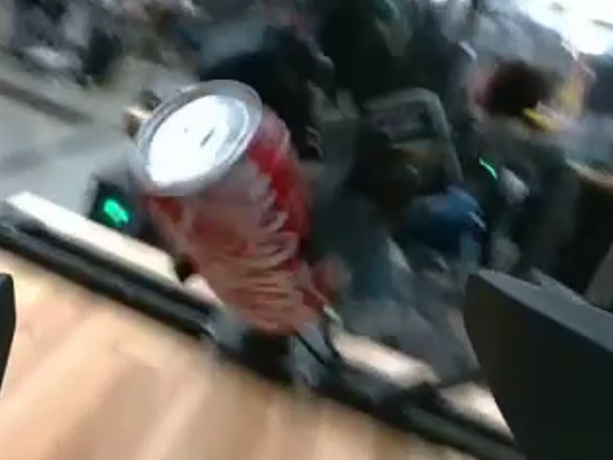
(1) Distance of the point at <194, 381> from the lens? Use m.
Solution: 0.639 metres.
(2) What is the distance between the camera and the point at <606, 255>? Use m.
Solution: 3.916 metres.
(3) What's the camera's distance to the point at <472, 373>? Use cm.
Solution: 71.3 centimetres.
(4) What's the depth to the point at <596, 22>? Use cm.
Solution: 446.5 centimetres.
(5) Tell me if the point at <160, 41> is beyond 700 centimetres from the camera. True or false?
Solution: False.
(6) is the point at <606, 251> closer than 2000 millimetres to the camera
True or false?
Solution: False.
